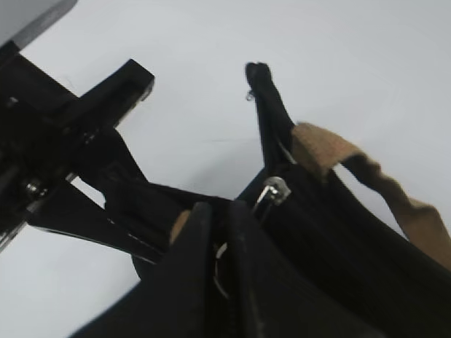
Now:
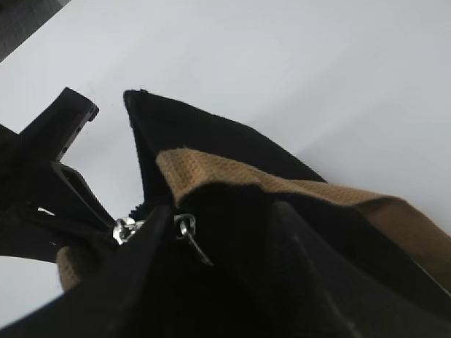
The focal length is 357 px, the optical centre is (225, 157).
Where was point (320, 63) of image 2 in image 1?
[317, 90]
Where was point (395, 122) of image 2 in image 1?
[387, 147]
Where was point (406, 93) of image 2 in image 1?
[394, 124]
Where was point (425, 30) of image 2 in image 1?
[406, 76]
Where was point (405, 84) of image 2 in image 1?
[393, 117]
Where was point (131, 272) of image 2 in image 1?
on the gripper
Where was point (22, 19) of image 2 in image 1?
out of view
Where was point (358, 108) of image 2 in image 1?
[353, 132]
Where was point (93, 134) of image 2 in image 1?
hidden
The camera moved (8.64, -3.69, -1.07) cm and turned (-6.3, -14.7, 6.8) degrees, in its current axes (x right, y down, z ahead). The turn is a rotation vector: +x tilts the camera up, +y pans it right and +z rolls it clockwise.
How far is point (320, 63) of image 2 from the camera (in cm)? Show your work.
Same point in image 1: (317, 90)
Lens distortion: small
Without the rotation = (317, 90) rotated by (6.3, 14.7, -6.8) degrees = (416, 21)
Disparity in x = 416 - 320 = 96 px
Pixels from centre = 416 - 225 = 191 px
Depth = (focal length · move right - pixels from centre · move ahead) / disparity = (357 · 8.64 - 191 · (-1.07)) / 96 = (3084.48 - (-204.37)) / 96 = 3288.85 / 96 = 34.3 cm
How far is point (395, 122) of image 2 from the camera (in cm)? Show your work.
Same point in image 1: (387, 147)
Lens distortion: small
Without the rotation = (387, 147) rotated by (6.3, 14.7, -6.8) degrees = (513, 73)
Disparity in x = 513 - 395 = 118 px
Pixels from centre = 513 - 225 = 288 px
Depth = (focal length · move right - pixels from centre · move ahead) / disparity = (357 · 8.64 - 288 · (-1.07)) / 118 = (3084.48 - (-308.16)) / 118 = 3392.64 / 118 = 28.8 cm
